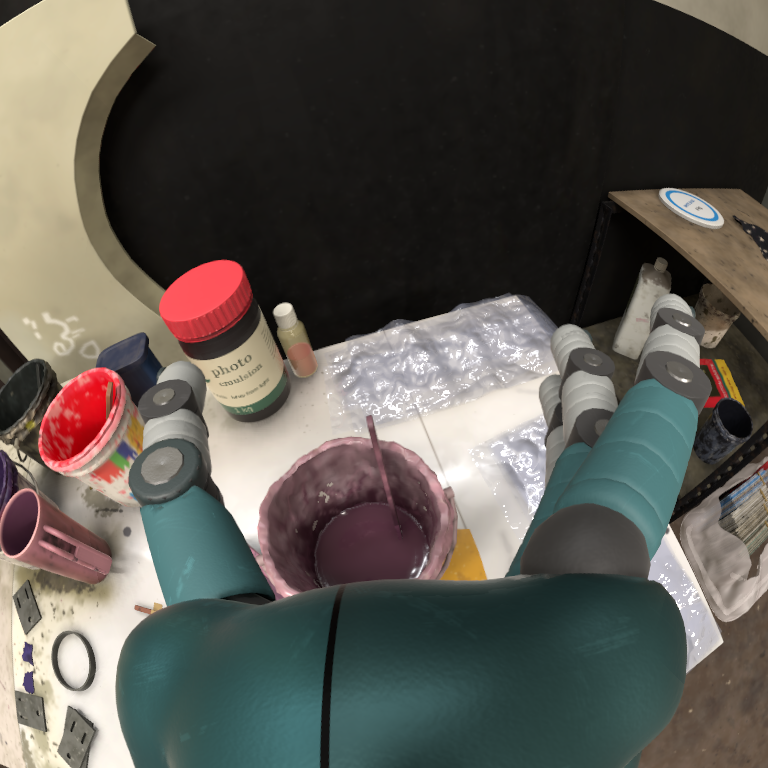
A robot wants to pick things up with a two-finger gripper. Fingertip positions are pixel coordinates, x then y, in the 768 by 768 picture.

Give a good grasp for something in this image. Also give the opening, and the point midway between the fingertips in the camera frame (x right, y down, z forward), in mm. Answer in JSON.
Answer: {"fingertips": [[65, 692], [67, 625]], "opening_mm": 87, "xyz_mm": [-378, 327, 273]}

